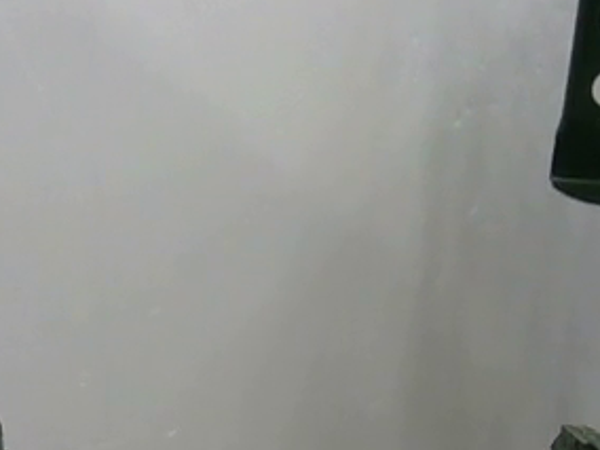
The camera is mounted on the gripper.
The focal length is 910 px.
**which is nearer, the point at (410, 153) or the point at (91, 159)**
The point at (91, 159)

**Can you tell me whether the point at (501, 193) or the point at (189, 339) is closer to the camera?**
The point at (189, 339)

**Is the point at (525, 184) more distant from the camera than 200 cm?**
No

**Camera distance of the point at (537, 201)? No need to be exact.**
84 cm

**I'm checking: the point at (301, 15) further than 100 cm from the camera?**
No

